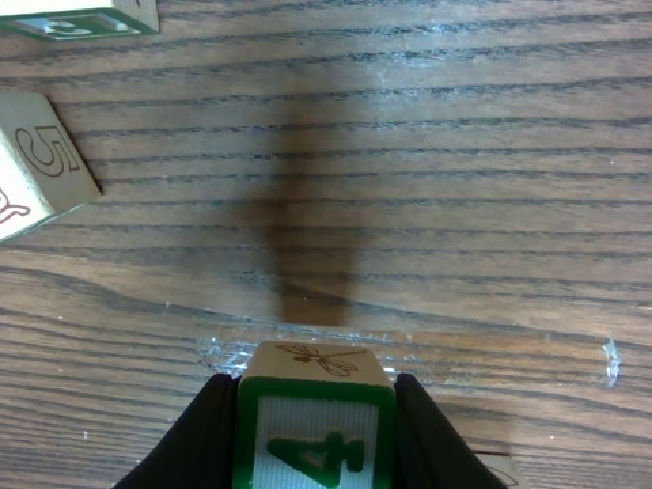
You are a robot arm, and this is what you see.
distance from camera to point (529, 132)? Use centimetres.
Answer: Approximately 12.2 cm.
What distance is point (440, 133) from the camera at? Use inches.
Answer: Approximately 4.8 in.
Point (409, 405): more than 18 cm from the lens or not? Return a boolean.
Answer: False
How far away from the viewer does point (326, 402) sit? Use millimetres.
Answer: Approximately 75 mm.
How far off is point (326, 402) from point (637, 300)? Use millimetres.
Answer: Approximately 112 mm.
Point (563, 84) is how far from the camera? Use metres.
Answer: Approximately 0.119 m.
